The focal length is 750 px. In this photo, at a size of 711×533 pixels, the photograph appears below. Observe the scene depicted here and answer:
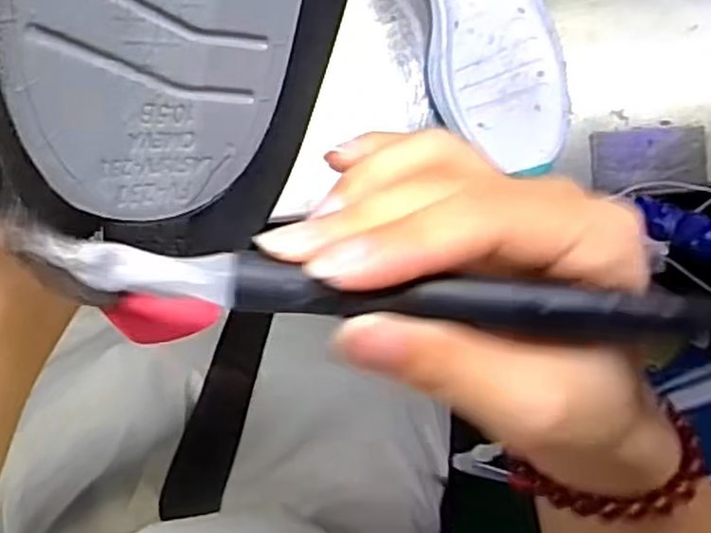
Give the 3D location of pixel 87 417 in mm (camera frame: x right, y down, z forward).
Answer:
(-178, 100, 473)

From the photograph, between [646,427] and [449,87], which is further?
[449,87]

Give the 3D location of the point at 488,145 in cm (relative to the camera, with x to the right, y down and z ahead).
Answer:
(8.8, -8.5, 54.3)

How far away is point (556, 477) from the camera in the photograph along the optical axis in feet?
0.930

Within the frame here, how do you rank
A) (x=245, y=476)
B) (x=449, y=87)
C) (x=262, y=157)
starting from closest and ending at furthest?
(x=262, y=157) → (x=245, y=476) → (x=449, y=87)

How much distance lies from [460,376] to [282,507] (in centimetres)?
20.9

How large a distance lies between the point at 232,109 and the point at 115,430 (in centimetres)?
31.8

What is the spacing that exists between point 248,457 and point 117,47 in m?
0.288

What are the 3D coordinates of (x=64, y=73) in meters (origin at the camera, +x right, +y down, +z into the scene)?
(-0.069, -0.046, 0.166)

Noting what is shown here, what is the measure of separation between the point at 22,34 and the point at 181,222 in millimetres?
77

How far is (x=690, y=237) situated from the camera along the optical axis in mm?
502

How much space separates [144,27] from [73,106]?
0.027m

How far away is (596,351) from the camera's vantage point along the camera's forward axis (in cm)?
19.4

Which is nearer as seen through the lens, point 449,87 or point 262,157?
point 262,157

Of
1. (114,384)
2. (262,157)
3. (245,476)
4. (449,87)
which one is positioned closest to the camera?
(262,157)

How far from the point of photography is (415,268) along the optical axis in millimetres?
172

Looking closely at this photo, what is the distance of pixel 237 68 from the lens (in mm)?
207

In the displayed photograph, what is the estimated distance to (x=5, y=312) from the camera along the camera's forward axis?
0.221 metres

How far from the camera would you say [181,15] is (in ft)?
0.607

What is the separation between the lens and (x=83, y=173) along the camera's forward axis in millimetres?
184

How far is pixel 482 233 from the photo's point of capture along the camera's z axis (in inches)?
6.80

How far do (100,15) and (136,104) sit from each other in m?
0.027

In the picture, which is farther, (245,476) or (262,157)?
(245,476)
